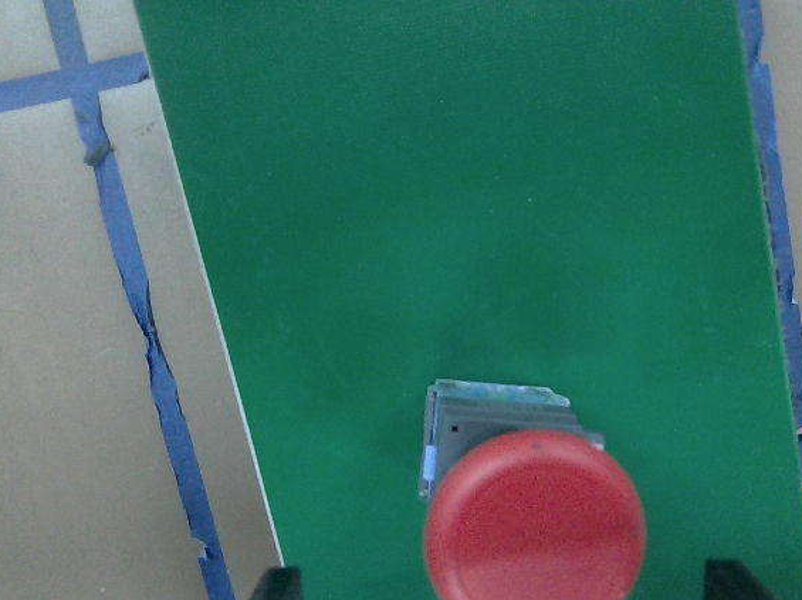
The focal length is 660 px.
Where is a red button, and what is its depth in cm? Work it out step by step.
Position in the image: (534, 525)
Opposite edges: (425, 538), (645, 538)
Apparent size = 645 - 425 = 220 px
True size ≈ 4.6 cm
Distance = focal length · true size / apparent size = 660 · 4.6 / 220 = 13.8 cm
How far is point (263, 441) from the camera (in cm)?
17.9
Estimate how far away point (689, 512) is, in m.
0.190
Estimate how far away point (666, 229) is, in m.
0.179
